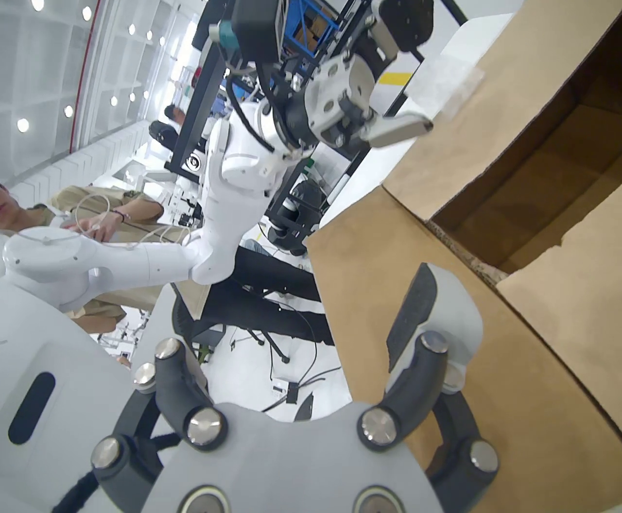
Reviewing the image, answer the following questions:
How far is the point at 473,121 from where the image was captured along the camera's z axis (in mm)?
202

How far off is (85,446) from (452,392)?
350 mm

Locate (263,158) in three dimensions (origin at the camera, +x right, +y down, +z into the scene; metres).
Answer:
(-0.050, -0.131, 0.300)

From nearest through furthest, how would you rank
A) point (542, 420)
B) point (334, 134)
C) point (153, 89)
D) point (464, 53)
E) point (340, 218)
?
point (542, 420) → point (334, 134) → point (340, 218) → point (464, 53) → point (153, 89)

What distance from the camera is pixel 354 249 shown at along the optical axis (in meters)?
0.257

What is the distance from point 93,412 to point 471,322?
36.7 cm

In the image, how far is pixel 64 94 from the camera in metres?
3.100

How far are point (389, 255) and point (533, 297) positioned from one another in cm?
10.9

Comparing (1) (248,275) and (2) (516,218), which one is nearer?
(2) (516,218)

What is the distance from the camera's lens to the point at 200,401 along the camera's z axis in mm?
66

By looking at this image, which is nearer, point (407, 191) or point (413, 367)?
point (413, 367)

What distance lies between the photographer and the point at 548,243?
247 mm

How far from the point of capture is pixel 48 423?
0.220 metres

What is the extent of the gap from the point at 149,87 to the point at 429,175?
590.6cm

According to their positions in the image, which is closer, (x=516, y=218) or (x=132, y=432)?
(x=132, y=432)

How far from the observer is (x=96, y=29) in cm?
288.1

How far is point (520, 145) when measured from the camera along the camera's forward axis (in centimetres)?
27.5

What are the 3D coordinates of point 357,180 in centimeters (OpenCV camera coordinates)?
(15.5, -22.0, 64.9)

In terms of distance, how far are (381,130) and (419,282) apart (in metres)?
0.148

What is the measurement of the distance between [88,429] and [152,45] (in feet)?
19.037

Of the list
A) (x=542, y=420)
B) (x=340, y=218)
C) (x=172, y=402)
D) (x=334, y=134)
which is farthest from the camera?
(x=340, y=218)

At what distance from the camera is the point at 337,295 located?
236 mm

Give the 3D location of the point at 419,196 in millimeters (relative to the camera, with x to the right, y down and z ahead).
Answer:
(117, -63, 229)
